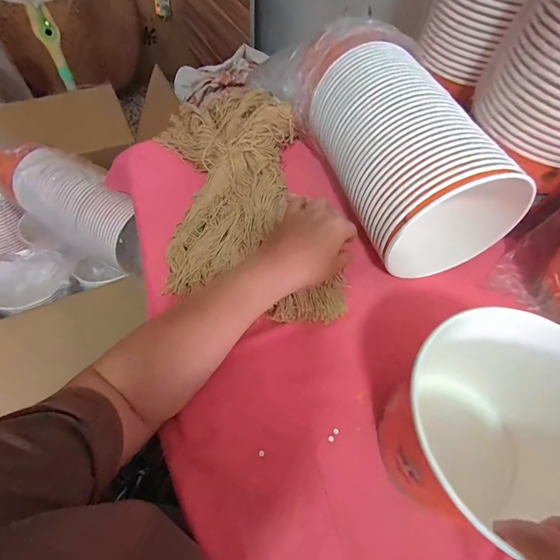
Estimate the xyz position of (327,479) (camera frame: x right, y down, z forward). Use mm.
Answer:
(45, 188, 318)

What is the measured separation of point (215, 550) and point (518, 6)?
612 mm

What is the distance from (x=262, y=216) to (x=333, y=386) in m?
0.212

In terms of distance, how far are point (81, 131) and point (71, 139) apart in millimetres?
43

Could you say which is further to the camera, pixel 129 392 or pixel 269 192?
pixel 269 192

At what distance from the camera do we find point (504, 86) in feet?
1.235

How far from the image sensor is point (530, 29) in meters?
0.342

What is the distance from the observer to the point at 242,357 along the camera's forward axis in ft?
1.210

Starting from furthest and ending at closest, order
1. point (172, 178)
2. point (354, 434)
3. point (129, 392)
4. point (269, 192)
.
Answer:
point (172, 178) > point (269, 192) > point (354, 434) > point (129, 392)

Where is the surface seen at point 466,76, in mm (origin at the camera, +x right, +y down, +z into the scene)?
(255, -277, 456)

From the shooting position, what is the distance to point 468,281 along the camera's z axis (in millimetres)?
447

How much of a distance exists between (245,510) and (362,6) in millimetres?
1092

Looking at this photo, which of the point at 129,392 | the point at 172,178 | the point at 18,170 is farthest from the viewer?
the point at 18,170

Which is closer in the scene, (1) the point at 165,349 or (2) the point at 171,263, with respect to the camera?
(1) the point at 165,349

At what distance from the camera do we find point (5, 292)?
2.556 ft

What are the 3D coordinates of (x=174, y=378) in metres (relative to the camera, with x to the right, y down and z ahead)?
(-0.097, 0.091, 0.310)

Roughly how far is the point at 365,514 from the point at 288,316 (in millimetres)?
203

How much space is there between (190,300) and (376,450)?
0.762ft

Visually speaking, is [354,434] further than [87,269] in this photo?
No

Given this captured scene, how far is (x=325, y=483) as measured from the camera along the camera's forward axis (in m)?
0.316

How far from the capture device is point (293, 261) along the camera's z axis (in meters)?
0.322

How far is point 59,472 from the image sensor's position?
225 millimetres

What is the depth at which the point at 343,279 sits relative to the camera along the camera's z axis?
42.1cm
